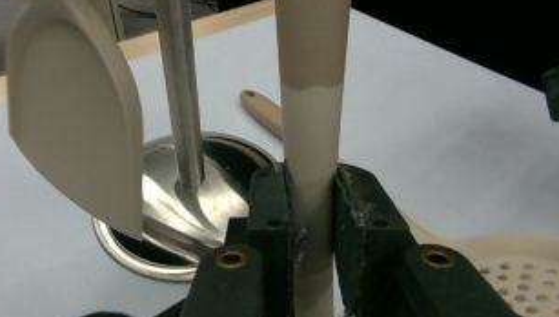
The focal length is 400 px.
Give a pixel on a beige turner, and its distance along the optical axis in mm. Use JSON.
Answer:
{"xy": [310, 61], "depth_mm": 85}

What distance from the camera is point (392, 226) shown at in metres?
0.08

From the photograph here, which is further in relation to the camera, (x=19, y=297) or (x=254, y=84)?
(x=254, y=84)

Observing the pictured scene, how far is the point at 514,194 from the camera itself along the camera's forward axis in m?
0.34

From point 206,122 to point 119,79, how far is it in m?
0.22

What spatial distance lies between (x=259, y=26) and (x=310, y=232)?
0.50 m

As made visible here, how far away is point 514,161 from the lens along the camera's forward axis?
0.37 m

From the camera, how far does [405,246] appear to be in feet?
0.25

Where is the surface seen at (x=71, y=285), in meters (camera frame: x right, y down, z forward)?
(-0.129, 0.079, 0.241)

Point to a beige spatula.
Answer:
[70, 106]

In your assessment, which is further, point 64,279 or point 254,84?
point 254,84

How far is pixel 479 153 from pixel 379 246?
0.34 m

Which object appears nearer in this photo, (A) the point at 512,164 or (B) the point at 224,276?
(B) the point at 224,276

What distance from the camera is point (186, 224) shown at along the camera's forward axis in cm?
27.2

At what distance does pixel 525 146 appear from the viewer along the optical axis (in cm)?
39.0

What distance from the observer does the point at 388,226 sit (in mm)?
77

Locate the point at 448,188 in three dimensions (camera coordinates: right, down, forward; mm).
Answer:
(144, 26, 334)

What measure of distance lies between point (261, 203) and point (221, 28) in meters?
0.50

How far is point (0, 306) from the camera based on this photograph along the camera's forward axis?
0.23 m
